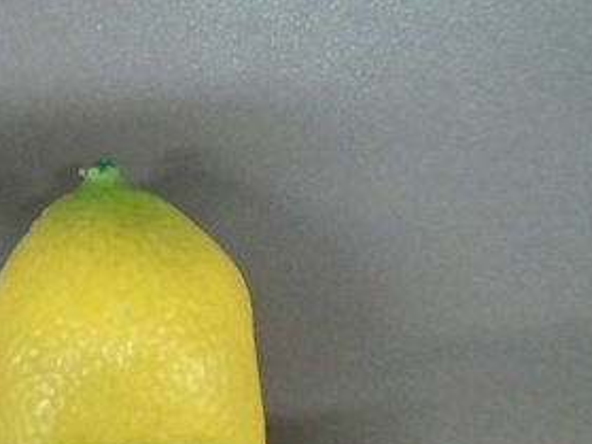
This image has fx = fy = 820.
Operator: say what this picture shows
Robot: A yellow lemon with a green tip, seen close up against a plain grey surface.
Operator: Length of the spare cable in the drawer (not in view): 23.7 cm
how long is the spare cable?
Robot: The spare cable is 23.7 cm long.
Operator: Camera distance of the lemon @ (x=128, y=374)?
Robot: roughly 149 mm
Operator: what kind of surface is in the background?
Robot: Plain grey, slightly shiny surface
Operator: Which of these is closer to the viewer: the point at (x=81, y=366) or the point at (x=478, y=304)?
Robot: the point at (x=81, y=366)
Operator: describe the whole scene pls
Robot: A yellow lemon with a greenish stem end sits at the lower left, partly cut off by the frame edges. The rest of the view is a plain grey surface with soft shadows around the lemon and a light sheen near the top.
